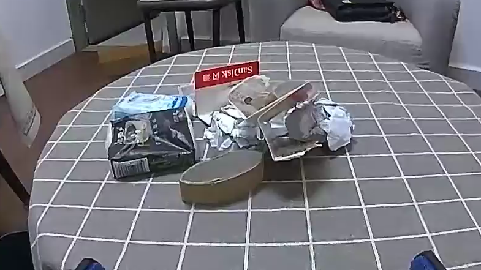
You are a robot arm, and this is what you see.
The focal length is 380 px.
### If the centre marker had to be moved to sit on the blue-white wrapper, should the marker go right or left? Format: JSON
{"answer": "left"}

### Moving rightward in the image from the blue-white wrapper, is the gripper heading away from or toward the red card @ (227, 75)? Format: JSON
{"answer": "toward"}

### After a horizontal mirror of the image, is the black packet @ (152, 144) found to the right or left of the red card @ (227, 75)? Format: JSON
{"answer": "right"}

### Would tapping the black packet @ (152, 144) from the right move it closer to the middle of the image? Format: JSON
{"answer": "no"}

